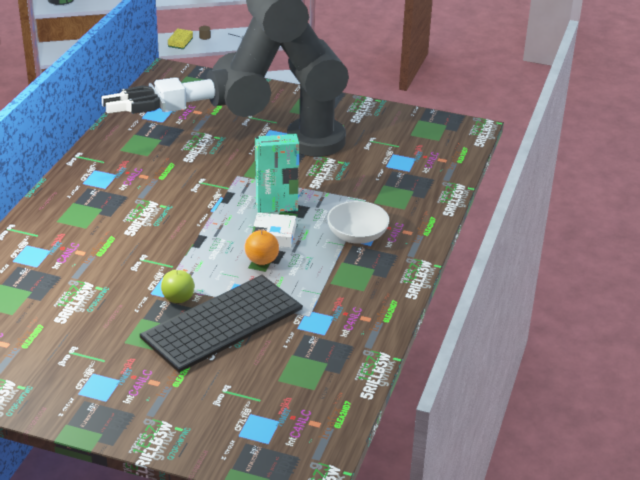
point [249, 65] further from lens than the keyboard at [220, 322]
Write 1 for yes and 0 for no. Answer: 1
point [629, 259] further from lens than the box at [277, 173]
Write 1 for yes and 0 for no. Answer: 1
point [310, 125] further from lens than point [270, 314]
Write 1 for yes and 0 for no. Answer: 1
How far is the bowl at [358, 221] located from point [629, 259] (metres)? Answer: Approx. 1.38 m.
How much distance separates the camera from the bowl at [358, 221] (metres)? Answer: Approx. 2.74 m.
How far from the box at [277, 173] is point [310, 125] (metres)? Answer: Approx. 0.27 m.
What depth would a depth sensor at the camera report for point [326, 132] (metres)? Answer: Approx. 2.96 m.
Depth to point [185, 95], please. Give it in metres. Answer: Approx. 2.80 m.
